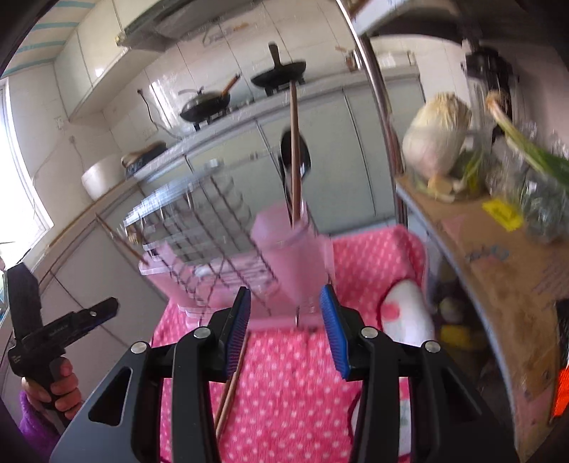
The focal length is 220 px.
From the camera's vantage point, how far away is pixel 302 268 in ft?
0.750

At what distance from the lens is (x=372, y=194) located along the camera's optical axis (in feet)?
3.359

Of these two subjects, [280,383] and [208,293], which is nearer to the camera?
[280,383]

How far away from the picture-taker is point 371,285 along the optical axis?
11.88 inches

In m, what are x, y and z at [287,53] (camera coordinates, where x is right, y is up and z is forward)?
(0.009, 1.170, 1.051)

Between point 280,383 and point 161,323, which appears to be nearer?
point 280,383

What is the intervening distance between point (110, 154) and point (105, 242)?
1.140 m

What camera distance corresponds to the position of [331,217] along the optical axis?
3.687 ft

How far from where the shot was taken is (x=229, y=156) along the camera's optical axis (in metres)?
0.950

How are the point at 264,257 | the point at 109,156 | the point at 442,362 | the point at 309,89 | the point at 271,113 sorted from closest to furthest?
the point at 442,362
the point at 264,257
the point at 309,89
the point at 271,113
the point at 109,156

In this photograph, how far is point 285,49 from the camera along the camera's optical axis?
103.4 centimetres

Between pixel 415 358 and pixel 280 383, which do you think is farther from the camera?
pixel 280 383

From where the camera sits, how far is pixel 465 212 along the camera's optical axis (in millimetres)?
291

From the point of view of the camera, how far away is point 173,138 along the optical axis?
54.86 inches

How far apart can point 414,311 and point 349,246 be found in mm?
171

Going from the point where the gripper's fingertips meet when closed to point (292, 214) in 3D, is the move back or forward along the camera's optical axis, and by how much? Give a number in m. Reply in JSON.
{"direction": "forward", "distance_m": 0.068}

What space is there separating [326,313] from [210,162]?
102.0 centimetres

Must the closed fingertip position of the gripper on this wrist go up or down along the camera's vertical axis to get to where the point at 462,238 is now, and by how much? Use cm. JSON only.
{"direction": "up", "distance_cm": 3.1}

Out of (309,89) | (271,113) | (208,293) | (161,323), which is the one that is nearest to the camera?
(208,293)

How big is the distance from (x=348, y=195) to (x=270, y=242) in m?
0.915

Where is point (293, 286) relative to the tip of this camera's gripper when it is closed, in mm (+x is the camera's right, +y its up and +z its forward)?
(8, -22, 120)

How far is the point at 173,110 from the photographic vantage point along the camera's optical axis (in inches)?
50.30

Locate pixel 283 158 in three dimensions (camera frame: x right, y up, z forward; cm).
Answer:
(-0.2, 7.7, 21.1)

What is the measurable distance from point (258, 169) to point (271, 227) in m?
0.832

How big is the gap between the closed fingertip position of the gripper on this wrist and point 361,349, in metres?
0.063

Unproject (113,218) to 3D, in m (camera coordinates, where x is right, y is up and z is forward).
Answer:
(-0.850, 0.082, 0.838)

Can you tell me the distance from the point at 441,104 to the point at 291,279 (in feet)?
1.396
